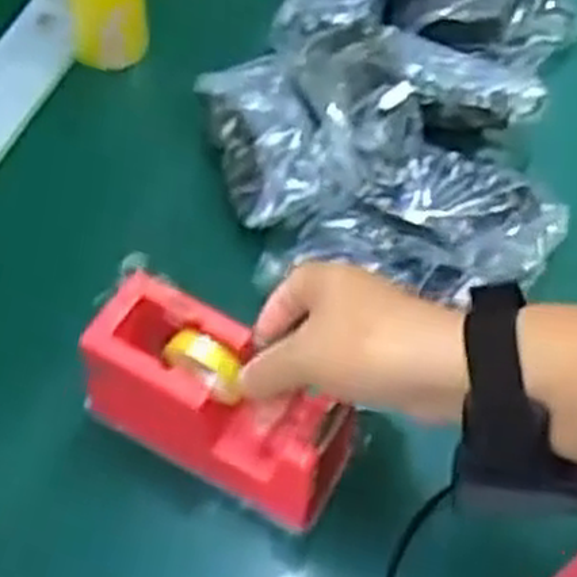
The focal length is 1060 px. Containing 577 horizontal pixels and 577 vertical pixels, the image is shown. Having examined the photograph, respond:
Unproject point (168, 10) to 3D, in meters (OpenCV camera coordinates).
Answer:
(-0.088, -0.204, 0.768)

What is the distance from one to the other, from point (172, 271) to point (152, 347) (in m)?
0.28

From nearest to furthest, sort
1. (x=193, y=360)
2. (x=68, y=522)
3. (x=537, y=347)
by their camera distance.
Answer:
(x=537, y=347) → (x=193, y=360) → (x=68, y=522)

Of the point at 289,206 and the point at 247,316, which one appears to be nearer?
the point at 289,206

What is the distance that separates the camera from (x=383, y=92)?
60.1cm

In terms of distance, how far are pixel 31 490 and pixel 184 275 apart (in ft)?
0.70

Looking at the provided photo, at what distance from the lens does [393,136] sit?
600 mm

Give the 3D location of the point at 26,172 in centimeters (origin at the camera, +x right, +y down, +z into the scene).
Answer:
(-17.9, -8.0, 73.2)

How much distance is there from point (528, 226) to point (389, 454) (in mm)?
153

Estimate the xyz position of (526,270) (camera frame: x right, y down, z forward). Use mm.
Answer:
(135, -10, 597)

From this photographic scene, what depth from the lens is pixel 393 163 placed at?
0.61 m

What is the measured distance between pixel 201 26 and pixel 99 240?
6.87 inches

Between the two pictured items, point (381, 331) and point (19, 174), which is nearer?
point (381, 331)

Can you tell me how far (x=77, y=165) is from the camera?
2.461ft

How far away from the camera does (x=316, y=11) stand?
0.68 m

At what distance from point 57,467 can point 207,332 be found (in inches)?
7.48

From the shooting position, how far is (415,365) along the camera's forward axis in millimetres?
429

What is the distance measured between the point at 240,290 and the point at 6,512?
0.808 feet

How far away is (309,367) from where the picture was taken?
0.45 m

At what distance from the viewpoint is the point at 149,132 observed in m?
0.77

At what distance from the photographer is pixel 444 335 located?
16.92 inches

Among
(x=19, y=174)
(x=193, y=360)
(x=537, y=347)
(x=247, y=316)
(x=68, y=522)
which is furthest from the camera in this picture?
(x=247, y=316)

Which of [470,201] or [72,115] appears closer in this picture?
[470,201]
